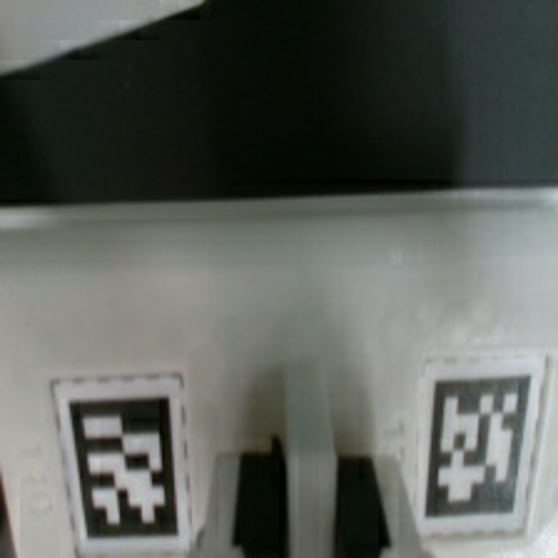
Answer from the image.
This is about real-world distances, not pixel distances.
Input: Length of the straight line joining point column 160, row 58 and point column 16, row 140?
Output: 45 millimeters
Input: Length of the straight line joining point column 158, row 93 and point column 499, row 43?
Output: 90 millimeters
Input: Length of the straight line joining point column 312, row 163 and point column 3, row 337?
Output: 75 millimeters
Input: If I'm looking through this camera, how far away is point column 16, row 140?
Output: 111 millimeters
